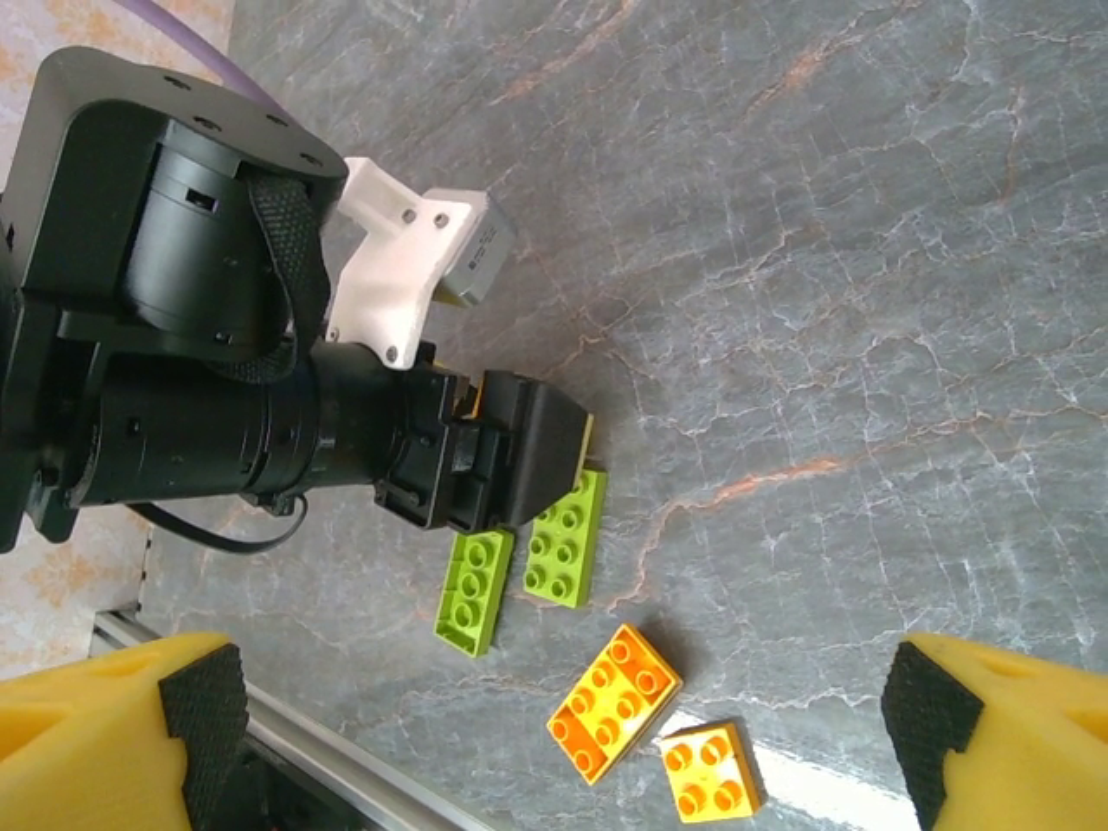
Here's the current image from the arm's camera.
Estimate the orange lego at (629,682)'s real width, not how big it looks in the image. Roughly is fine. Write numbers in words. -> three centimetres
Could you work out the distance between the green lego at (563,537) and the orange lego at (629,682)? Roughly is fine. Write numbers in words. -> seven centimetres
